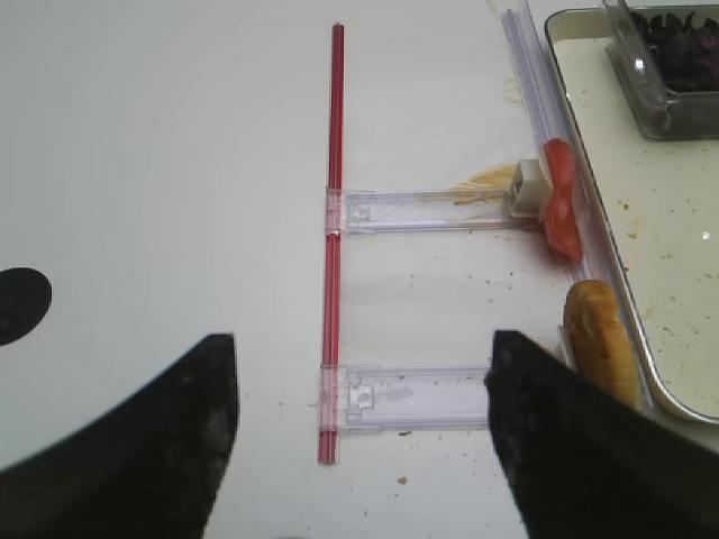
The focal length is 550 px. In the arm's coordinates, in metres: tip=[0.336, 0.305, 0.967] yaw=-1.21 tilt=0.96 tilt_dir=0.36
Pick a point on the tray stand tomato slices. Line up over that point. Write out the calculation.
Tray stand tomato slices: at (561, 212)
Where the gripper would land: (360, 513)
Offset right in the image ≈ 0.128 m
Offset up in the image ≈ 0.164 m
Image right, in the arm's axes = (cos(yaw), sin(yaw)) = (cos(-1.21), sin(-1.21)) = (0.353, -0.936)
Image up, in the arm's axes = (-sin(yaw), cos(yaw)) = (0.936, 0.353)
Move = offset right × image right + offset up × image up = 0.128 × (0.353, -0.936) + 0.164 × (0.936, 0.353) = (0.199, -0.062) m
Goal = tip + move = (0.336, 0.305) + (0.199, -0.062) = (0.535, 0.243) m
Distance to move = √(0.199² + (-0.062)²) = 0.208 m
Lined up to begin with (within 0.02 m)? 0.208 ≥ 0.02, so no
